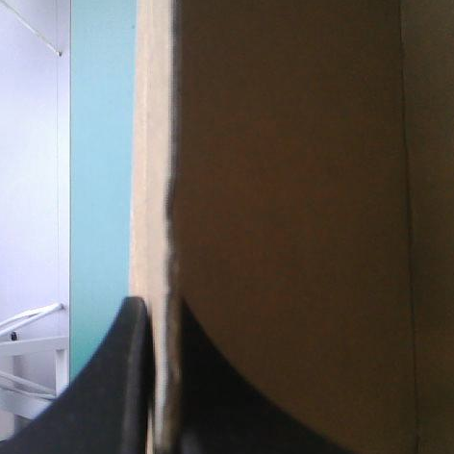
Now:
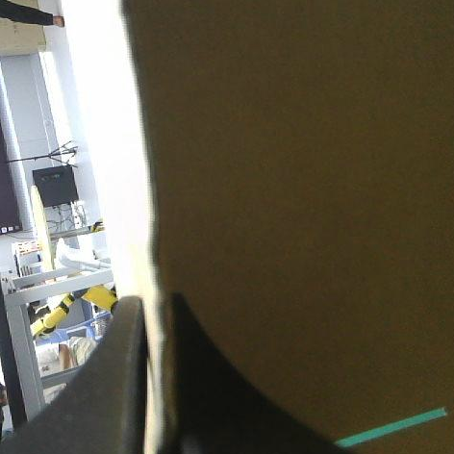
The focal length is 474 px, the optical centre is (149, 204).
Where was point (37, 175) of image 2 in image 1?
out of view
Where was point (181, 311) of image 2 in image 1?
on the gripper
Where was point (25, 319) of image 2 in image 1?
out of view
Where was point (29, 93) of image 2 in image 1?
out of view
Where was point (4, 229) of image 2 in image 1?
out of view
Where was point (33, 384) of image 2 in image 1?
out of view
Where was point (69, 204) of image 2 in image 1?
out of view
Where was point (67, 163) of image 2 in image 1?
out of view
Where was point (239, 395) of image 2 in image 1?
on the gripper
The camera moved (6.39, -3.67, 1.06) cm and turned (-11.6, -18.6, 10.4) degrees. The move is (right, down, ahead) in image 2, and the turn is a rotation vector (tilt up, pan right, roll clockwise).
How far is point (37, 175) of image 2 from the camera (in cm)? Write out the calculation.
Match in image 1: out of view, so can't triangulate
Depth by eye ≈ 538.9 cm
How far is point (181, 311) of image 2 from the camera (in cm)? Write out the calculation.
Match in image 1: it moves with the camera, so can't triangulate
Depth by eye ≈ 10.5 cm
